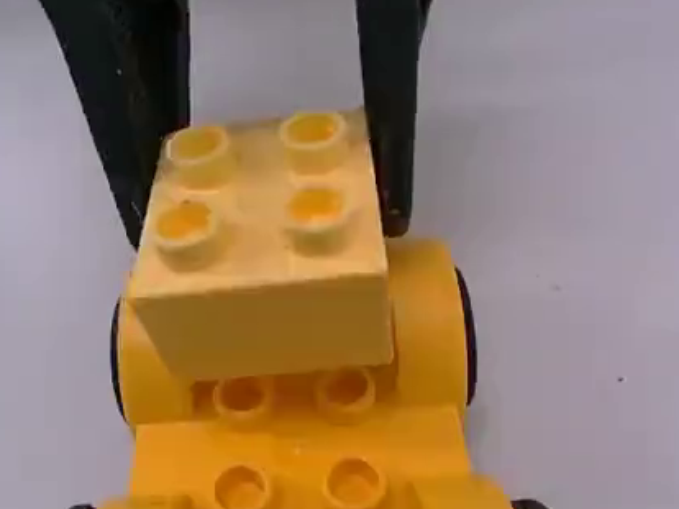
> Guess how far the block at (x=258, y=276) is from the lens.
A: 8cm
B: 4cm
A
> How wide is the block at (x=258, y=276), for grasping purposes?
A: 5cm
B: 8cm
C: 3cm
C
